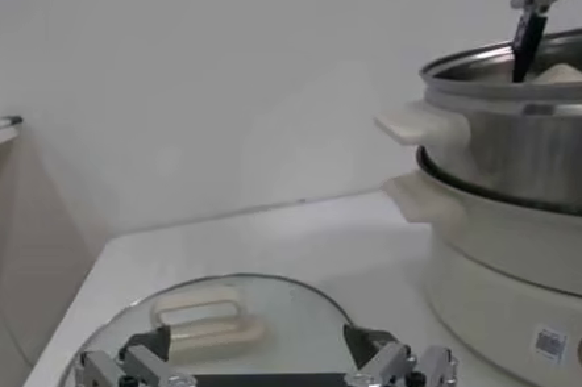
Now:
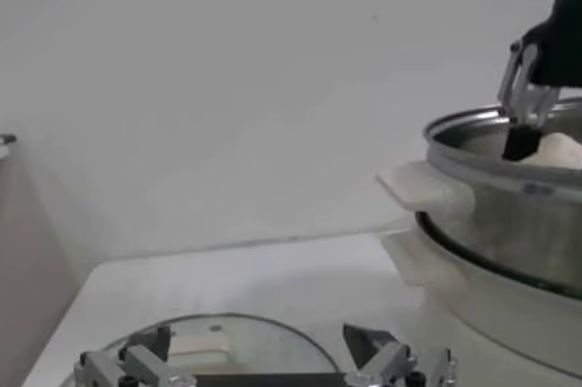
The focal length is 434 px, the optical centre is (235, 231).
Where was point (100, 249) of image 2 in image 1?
[113, 223]
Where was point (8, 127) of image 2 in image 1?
[13, 109]
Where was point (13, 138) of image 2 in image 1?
[20, 120]
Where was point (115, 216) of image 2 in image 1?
[124, 189]
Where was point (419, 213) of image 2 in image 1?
[419, 154]
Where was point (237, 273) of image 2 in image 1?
[247, 236]
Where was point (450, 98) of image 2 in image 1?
[454, 46]
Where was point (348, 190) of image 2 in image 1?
[354, 148]
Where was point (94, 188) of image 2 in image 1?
[102, 163]
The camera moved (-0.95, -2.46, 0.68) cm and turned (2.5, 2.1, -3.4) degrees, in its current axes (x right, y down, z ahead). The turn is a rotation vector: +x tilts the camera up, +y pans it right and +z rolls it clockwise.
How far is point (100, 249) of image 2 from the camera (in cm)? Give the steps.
Same point in image 1: (113, 223)
Lens distortion: small
Corrected for the turn = (113, 223) rotated by (-2.5, -2.1, 3.4) degrees = (96, 234)
Disparity in y = 234 - 249 = -15 px
Pixels from centre = 234 - 231 = 3 px
Depth = (focal length * move down - pixels from centre * move ahead) / disparity = (434 * (-2.46) - 3 * 0.68) / (-15) = (-1067.64 - 2.04) / (-15) = -1069.68 / (-15) = 71.3 cm
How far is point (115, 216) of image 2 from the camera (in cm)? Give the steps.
Same point in image 1: (124, 189)
Lens distortion: small
Corrected for the turn = (124, 189) rotated by (-2.5, -2.1, 3.4) degrees = (109, 201)
Disparity in y = 201 - 216 = -15 px
Pixels from centre = 201 - 231 = -30 px
Depth = (focal length * move down - pixels from centre * move ahead) / disparity = (434 * (-2.46) - (-30) * 0.68) / (-15) = (-1067.64 - (-20.4)) / (-15) = -1047.24 / (-15) = 69.8 cm
